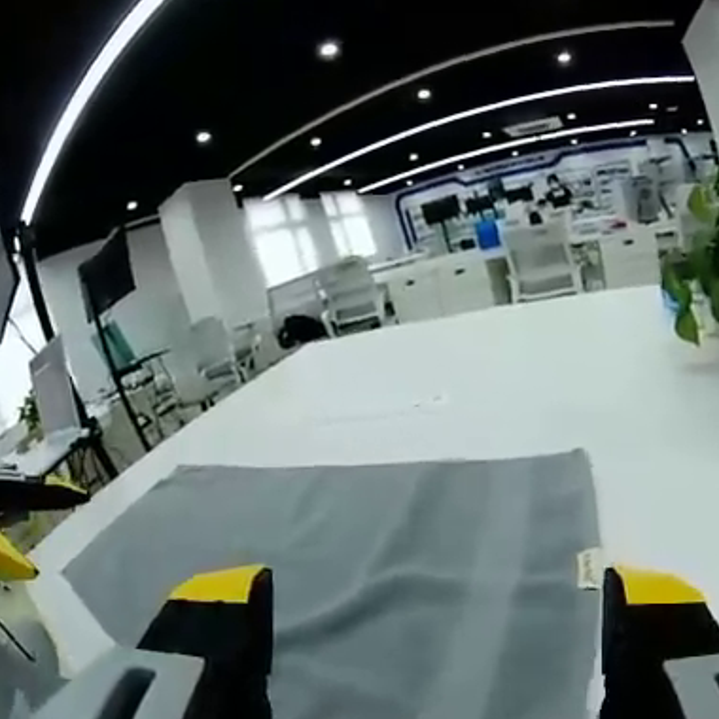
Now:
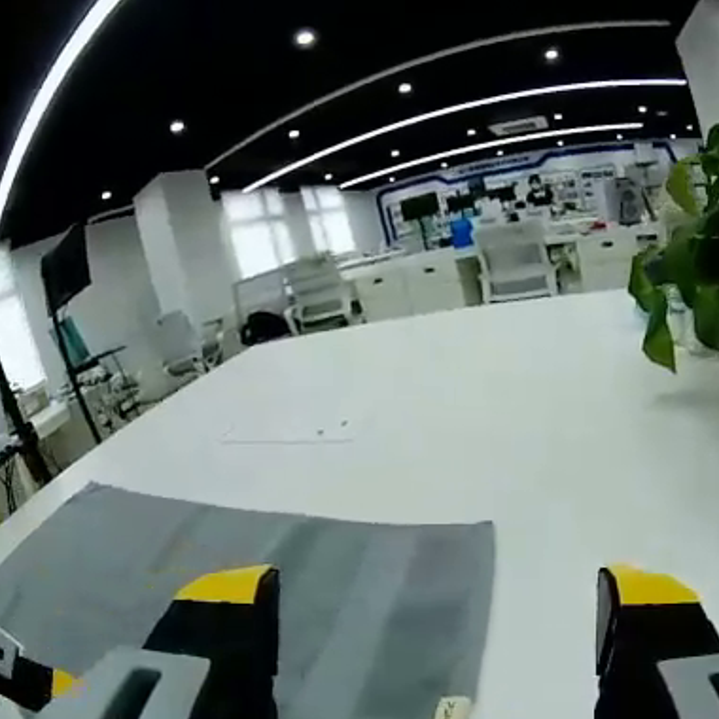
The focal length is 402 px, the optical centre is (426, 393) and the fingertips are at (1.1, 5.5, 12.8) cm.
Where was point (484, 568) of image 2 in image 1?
[586, 477]
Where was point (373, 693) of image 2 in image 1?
[533, 559]
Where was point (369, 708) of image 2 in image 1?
[533, 568]
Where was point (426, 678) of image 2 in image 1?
[568, 543]
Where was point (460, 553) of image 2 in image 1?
[567, 470]
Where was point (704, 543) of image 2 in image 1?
out of view
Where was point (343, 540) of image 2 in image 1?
[470, 473]
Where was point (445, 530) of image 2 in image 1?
[551, 458]
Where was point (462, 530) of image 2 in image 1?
[564, 456]
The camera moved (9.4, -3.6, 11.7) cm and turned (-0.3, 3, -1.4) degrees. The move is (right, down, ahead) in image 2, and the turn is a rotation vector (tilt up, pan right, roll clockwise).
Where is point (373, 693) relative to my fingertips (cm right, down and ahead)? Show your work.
Same point in image 1: (533, 559)
Lens distortion: too large to triangulate
Estimated depth ≈ 17.8 cm
Right of the camera ≈ -3.0 cm
Down from the camera ≈ 17.0 cm
From the fingertips = (right, down, depth) - fingertips = (-3.0, 17.0, 17.8) - (1.1, 5.5, 12.8) = (-4.1, 11.5, 5.0) cm
Between the fingers? no
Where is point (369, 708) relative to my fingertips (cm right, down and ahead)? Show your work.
Same point in image 1: (533, 568)
Lens distortion: too large to triangulate
Estimated depth ≈ 16.8 cm
Right of the camera ≈ -3.1 cm
Down from the camera ≈ 17.3 cm
From the fingertips = (right, down, depth) - fingertips = (-3.1, 17.3, 16.8) - (1.1, 5.5, 12.8) = (-4.2, 11.8, 4.0) cm
Between the fingers? no
